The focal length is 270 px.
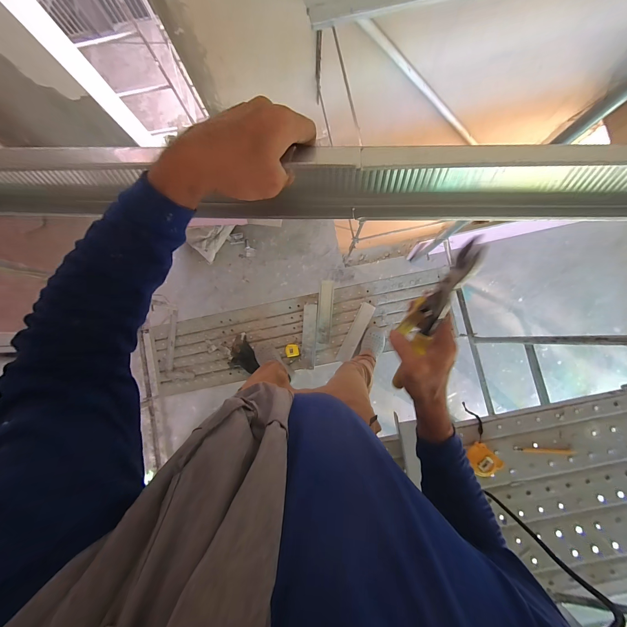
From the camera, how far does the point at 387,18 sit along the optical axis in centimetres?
135.7

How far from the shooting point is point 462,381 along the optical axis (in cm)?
205.1

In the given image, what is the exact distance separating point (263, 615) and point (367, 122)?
2.389 metres

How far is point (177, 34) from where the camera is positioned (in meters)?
1.285

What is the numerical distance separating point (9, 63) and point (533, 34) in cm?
274.6

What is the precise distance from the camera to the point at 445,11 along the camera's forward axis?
4.673ft

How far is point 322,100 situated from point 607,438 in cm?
206.7

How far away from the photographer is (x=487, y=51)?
5.402 ft

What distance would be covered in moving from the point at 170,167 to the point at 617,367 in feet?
9.131

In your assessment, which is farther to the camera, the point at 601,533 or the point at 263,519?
the point at 601,533

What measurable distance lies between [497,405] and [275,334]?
1.519 m

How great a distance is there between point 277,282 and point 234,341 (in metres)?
0.771

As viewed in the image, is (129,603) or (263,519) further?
(263,519)

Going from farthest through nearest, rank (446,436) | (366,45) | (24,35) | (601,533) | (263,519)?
(366,45) → (24,35) → (601,533) → (446,436) → (263,519)

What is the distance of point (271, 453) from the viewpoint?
260 mm

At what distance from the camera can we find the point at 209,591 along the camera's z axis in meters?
0.151

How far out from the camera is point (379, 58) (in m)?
1.534

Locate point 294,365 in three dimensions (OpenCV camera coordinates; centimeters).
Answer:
(-11.1, 30.0, 155.3)

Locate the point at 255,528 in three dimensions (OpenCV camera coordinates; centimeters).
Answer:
(-4.0, 15.1, 18.9)

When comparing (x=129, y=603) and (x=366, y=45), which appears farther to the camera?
(x=366, y=45)

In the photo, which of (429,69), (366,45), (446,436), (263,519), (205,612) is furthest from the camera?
(429,69)

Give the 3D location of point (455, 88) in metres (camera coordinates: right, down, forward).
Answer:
(0.966, -1.531, 1.841)

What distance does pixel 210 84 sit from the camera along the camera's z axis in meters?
1.540
